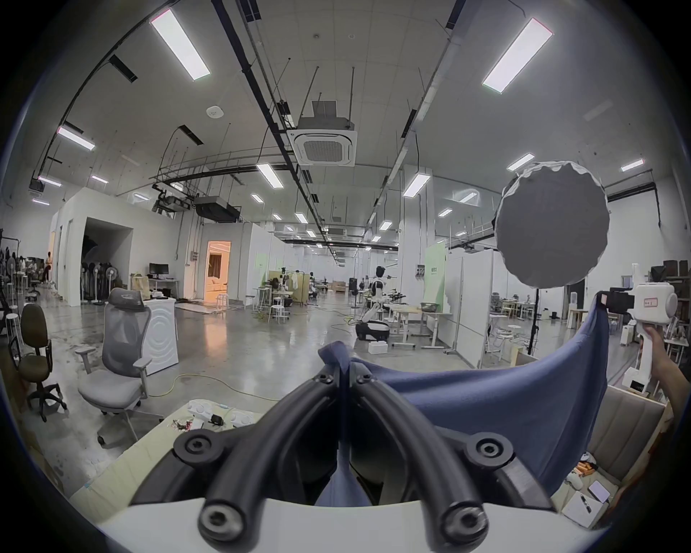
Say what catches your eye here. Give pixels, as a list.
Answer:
- shirt (486,408)

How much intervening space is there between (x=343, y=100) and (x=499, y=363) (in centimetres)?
622.4

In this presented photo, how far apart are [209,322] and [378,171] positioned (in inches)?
269.77

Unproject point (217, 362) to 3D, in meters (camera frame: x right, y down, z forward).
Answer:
(-1.754, 1.159, 2.295)

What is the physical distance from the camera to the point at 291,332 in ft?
14.24

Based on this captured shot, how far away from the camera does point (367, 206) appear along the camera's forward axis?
8095 millimetres

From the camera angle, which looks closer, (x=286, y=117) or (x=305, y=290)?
(x=286, y=117)

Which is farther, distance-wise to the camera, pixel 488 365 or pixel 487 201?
pixel 487 201

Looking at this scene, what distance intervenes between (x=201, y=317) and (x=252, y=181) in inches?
206.65

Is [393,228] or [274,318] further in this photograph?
[393,228]

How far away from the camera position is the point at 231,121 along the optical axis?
3854 millimetres

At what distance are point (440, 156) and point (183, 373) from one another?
7559mm

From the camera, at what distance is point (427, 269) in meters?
4.50

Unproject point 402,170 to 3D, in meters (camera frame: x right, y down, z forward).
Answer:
(1.900, -3.605, 6.096)

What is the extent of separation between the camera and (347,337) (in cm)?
427.7

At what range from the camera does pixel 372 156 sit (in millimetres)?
5778

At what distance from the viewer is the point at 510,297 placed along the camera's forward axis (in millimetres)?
7821

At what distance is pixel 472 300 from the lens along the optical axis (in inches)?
112.61
